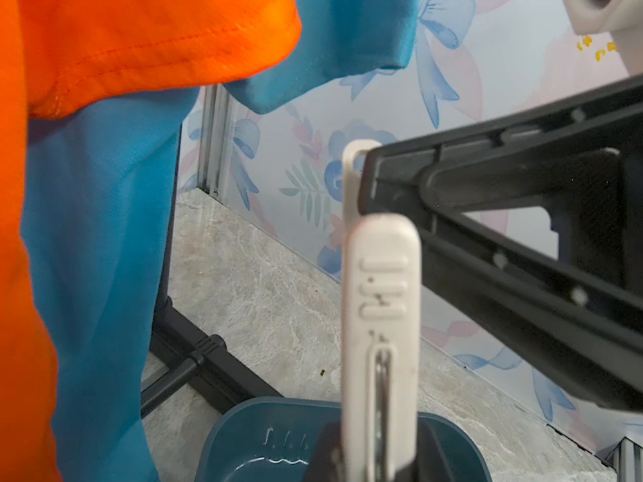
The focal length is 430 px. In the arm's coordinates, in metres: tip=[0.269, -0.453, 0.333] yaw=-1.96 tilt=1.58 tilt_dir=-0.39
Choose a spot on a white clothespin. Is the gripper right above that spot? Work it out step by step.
White clothespin: pixel (380, 334)
Spot straight below the gripper: (377, 438)
Offset right in the image ≈ -0.008 m
Offset up in the image ≈ -0.006 m (measured parallel to the ground, though from here the point appears above the landing spot)
Image right, in the arm's axes = (cos(yaw), sin(yaw)) = (cos(-1.96), sin(-1.96)) = (-0.379, -0.925)
Image up, in the arm's axes = (-sin(yaw), cos(yaw)) = (0.925, -0.379)
Move = offset right * image right + offset up * image up = -0.008 * (-0.379, -0.925) + (-0.006) * (0.925, -0.379) = (-0.003, 0.010) m
New position = tip + move = (0.269, -0.453) + (-0.003, 0.010) = (0.266, -0.443) m
Distance to move = sqrt((-0.003)^2 + 0.010^2) = 0.010 m
Lined up (within 0.02 m)? 0.010 < 0.02, so yes
